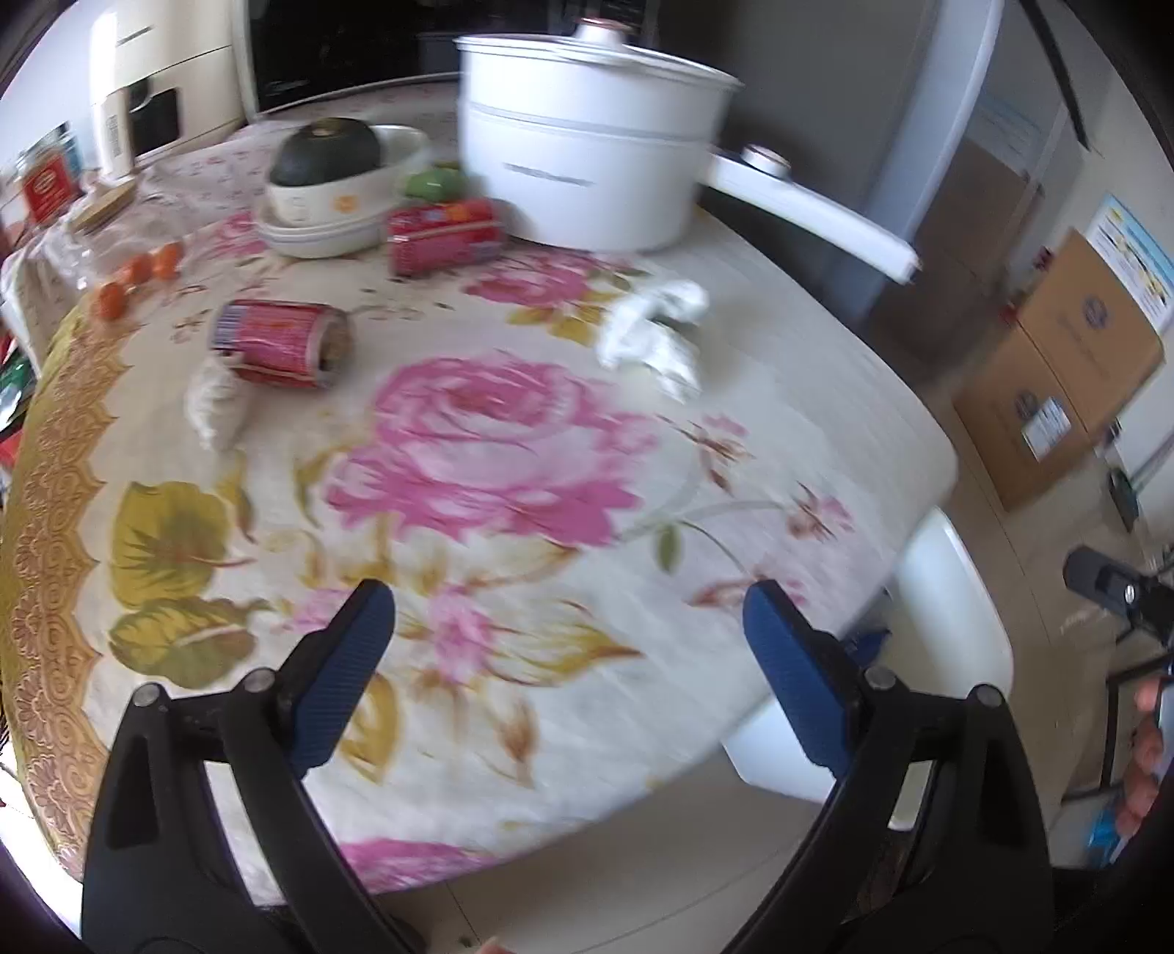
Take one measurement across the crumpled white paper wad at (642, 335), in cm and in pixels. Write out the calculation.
True span ~ 5.3 cm
Endpoints: (599, 331), (688, 341)
Span in pixels = sqrt((688 - 599)**2 + (341 - 331)**2) = 90 px
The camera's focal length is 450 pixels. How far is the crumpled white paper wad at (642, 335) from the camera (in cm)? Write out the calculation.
Distance = focal length * true span / span in pixels = 450 * 5.3 / 90 = 26.5 cm
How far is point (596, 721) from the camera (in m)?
0.162
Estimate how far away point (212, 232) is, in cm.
33.3
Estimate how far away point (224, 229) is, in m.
0.338
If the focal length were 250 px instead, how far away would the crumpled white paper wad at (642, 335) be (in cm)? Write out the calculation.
Distance = focal length * true span / span in pixels = 250 * 5.3 / 90 = 14.7 cm
